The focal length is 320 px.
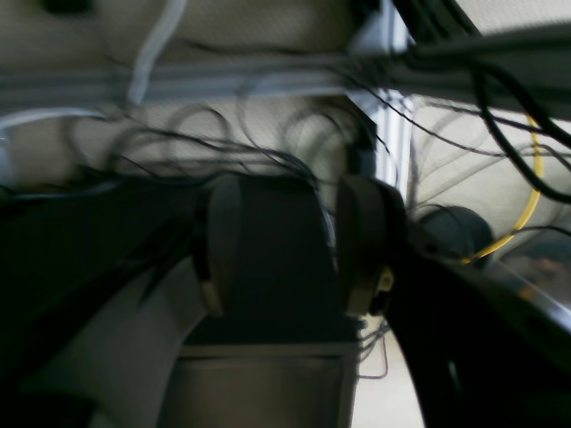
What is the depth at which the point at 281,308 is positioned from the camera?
308mm

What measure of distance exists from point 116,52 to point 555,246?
3.353 ft

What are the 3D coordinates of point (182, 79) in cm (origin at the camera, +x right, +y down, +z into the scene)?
(-19.3, -25.4, 62.0)

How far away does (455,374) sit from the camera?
0.07 metres

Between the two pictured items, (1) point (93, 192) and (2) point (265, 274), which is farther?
(1) point (93, 192)

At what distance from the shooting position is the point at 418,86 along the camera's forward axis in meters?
0.42

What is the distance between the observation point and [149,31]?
588 mm

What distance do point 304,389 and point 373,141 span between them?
505 millimetres

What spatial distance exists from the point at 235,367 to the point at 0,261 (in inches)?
13.14

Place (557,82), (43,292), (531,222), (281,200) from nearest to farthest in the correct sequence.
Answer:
1. (557,82)
2. (43,292)
3. (281,200)
4. (531,222)

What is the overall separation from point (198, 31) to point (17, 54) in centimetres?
34.6

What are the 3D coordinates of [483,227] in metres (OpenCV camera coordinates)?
(0.477, 0.032, 0.761)

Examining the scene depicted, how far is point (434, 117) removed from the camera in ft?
2.23

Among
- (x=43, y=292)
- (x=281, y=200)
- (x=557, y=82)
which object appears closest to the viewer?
(x=557, y=82)

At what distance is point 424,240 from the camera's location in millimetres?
86

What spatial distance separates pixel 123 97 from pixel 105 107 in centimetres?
5.2

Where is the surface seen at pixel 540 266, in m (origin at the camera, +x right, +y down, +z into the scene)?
(0.581, 0.120, 0.710)

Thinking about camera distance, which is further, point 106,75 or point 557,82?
point 106,75

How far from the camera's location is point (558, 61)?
21.1 cm

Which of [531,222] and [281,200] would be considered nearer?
[281,200]

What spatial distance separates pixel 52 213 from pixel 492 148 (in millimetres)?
861

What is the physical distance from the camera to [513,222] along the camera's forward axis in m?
0.77

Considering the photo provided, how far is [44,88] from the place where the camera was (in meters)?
0.63
